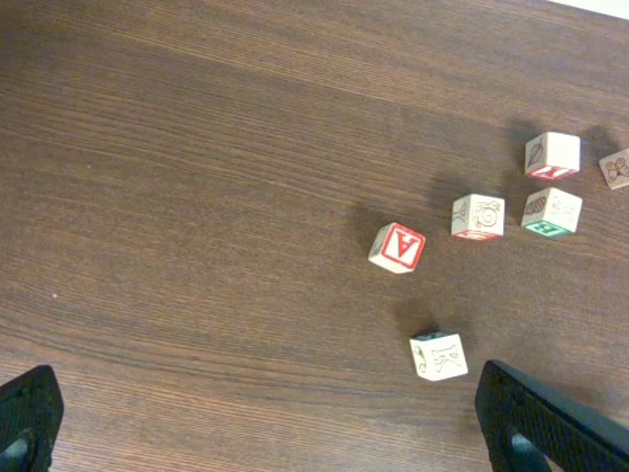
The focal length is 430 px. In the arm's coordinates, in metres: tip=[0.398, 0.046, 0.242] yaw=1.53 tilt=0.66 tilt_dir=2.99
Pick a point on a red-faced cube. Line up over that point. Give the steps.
Red-faced cube: pixel (397, 244)
Spot straight below the gripper: (242, 340)
Gap right in the picture: about 0.119 m
Gap up in the picture: about 0.076 m
Picture right, in the arm's axes = (cos(yaw), sin(yaw)) = (cos(1.53), sin(1.53)) = (0.041, 0.999)
Picture up, in the arm's axes = (-sin(yaw), cos(yaw)) = (-0.999, 0.041)
Move = gap right * picture right + gap up * picture up = 0.119 * (0.041, 0.999) + 0.076 * (-0.999, 0.041) = (-0.071, 0.122) m
Target = tip + move = (0.398, 0.046) + (-0.071, 0.122) = (0.327, 0.168) m
Distance to move = sqrt((-0.071)^2 + 0.122^2) = 0.141 m
Lined up already (within 0.02 m)? 0.141 >= 0.02, so no
